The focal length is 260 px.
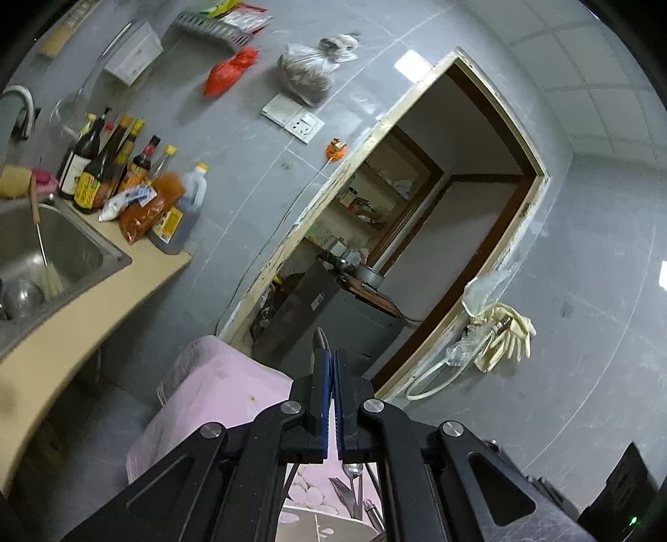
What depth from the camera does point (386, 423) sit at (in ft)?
0.228

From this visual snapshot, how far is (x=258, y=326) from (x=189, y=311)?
1.038 m

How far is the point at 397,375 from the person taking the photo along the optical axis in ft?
3.426

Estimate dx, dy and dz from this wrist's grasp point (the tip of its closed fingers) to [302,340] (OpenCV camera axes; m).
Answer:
(-0.132, 0.208, 1.133)

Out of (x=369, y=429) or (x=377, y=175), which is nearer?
(x=369, y=429)

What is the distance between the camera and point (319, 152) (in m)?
0.656

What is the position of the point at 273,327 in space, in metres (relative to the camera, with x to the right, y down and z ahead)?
(-0.366, 0.237, 1.652)

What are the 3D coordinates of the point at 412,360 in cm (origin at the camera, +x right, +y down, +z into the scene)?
(35.4, 29.5, 102.7)

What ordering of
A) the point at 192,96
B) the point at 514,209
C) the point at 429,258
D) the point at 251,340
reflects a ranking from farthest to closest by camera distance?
the point at 251,340 > the point at 429,258 > the point at 514,209 > the point at 192,96

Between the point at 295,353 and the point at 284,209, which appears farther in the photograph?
the point at 295,353

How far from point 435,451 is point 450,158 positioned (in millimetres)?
2317

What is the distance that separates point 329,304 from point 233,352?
0.780 meters

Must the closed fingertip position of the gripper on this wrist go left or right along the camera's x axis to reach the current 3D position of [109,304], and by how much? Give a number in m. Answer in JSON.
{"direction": "left", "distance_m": 0.368}

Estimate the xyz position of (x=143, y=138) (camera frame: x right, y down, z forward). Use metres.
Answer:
(-0.555, -0.457, 0.513)

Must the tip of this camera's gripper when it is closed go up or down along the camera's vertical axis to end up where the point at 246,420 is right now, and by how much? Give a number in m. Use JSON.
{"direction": "down", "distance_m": 0.165}

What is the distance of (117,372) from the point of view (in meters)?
0.739

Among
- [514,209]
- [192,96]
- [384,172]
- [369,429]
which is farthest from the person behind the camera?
[384,172]

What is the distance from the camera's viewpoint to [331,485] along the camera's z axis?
337 millimetres

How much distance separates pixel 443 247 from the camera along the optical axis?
5.004 ft

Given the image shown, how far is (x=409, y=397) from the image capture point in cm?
92.9

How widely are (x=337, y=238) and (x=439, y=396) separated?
1.451m

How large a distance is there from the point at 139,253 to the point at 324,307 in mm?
870

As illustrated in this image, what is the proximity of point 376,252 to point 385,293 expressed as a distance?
0.411 metres

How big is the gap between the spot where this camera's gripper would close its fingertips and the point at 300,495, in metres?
0.308

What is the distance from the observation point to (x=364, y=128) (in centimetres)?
65.0

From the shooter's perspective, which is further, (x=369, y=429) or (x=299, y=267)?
(x=299, y=267)

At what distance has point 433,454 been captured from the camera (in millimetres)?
62
